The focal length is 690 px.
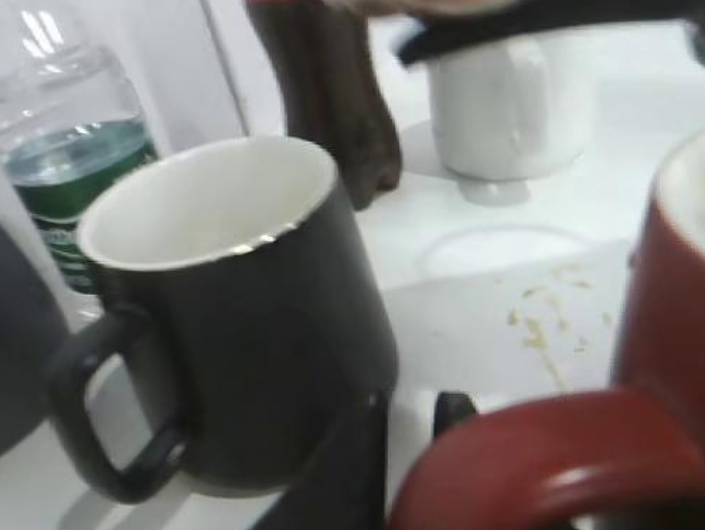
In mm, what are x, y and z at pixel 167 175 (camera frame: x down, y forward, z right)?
(-29, 230, -60)

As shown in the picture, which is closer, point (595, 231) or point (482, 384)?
point (482, 384)

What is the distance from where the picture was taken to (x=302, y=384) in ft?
0.644

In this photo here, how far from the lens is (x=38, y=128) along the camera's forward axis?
24.6 cm

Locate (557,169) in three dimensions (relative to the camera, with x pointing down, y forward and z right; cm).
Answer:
(-4.6, 33.0, 9.8)

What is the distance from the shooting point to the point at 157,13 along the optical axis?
1.184ft

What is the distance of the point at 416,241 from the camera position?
1.012 ft

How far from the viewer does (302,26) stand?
291 mm

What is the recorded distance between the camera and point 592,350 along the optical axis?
231mm

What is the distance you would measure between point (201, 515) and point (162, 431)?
31 millimetres

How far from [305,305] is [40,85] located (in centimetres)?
12.9

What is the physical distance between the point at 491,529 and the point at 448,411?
3.8 centimetres

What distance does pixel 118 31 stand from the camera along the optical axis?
34.6cm

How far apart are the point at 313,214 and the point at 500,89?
0.151 m

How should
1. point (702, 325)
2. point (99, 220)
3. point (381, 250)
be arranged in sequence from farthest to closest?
point (381, 250) > point (99, 220) > point (702, 325)

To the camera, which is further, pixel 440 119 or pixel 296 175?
pixel 440 119

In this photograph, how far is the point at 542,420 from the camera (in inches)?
2.91

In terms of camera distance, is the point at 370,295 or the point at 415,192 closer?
the point at 370,295

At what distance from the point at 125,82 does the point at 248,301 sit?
0.422ft

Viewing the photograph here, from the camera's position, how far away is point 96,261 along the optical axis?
0.601ft

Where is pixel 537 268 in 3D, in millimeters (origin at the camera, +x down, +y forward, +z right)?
(1, 274, 74)

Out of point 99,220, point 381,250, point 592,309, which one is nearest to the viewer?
point 99,220
